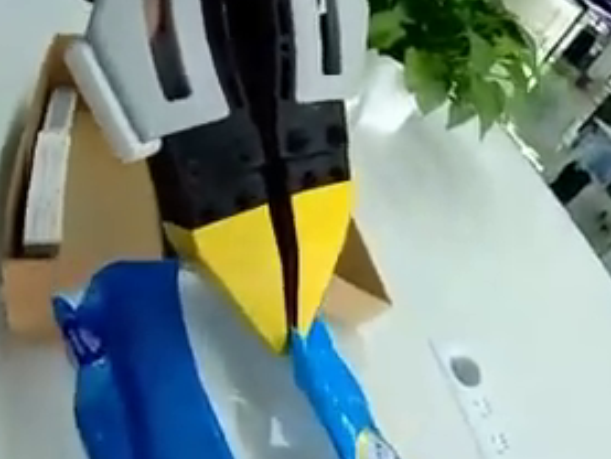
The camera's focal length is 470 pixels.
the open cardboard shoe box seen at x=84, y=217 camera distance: 0.371 m
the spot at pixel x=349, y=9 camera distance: 0.115 m
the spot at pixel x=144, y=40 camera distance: 0.090 m
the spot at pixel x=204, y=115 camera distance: 0.100 m
